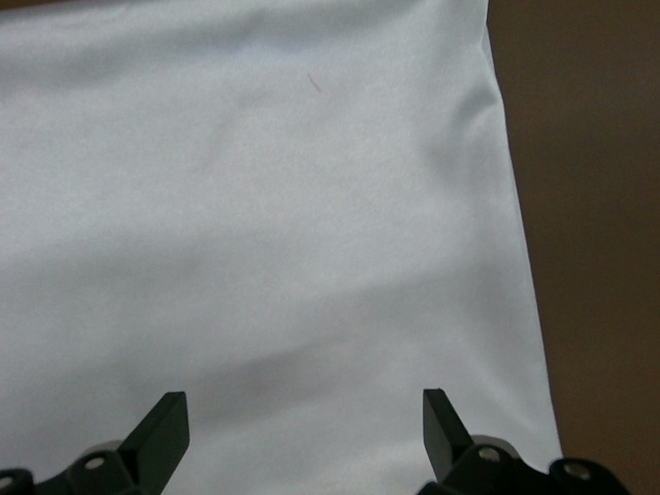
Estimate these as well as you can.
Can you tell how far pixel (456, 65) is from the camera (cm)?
23.3 centimeters

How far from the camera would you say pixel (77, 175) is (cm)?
21.4 centimeters

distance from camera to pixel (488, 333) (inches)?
10.1 inches

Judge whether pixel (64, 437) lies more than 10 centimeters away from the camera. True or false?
True

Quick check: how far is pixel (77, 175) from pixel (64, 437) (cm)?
14.7 centimeters

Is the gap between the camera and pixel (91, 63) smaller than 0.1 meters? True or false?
False

